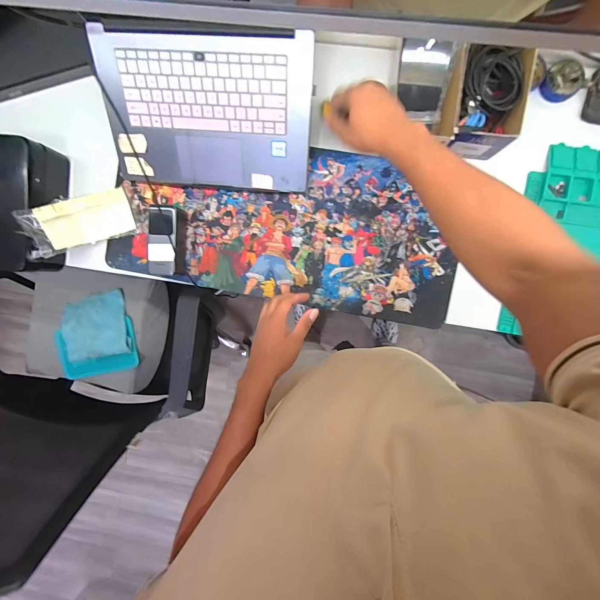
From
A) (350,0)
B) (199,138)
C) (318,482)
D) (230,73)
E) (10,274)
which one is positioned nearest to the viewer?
(318,482)

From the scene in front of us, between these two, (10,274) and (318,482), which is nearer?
(318,482)

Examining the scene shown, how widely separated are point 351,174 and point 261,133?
0.177m

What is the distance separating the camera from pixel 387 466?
193mm

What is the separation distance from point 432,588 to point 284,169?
0.552m

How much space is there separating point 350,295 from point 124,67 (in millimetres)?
537

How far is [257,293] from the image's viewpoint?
600mm

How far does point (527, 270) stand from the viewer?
273mm

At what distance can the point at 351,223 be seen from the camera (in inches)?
22.56

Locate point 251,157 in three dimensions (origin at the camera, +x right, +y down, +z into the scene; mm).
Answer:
(-88, -257, 540)

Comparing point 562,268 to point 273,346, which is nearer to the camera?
point 562,268

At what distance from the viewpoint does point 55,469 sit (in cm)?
152.1

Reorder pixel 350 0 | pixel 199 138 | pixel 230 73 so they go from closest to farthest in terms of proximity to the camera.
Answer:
pixel 350 0
pixel 230 73
pixel 199 138

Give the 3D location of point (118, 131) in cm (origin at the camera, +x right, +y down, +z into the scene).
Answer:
(-33.4, -31.1, 55.3)

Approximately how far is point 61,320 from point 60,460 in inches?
47.63

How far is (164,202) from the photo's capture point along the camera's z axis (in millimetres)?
597

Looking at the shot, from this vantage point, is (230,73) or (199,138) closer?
(230,73)

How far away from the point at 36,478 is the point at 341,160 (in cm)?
197.6

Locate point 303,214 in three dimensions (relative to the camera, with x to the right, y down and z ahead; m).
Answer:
(0.007, -0.165, 0.579)

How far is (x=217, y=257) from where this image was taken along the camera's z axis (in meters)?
0.599

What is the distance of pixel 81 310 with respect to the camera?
811mm

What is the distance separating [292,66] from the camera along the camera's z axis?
0.460m

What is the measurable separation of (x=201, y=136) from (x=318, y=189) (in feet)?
0.746
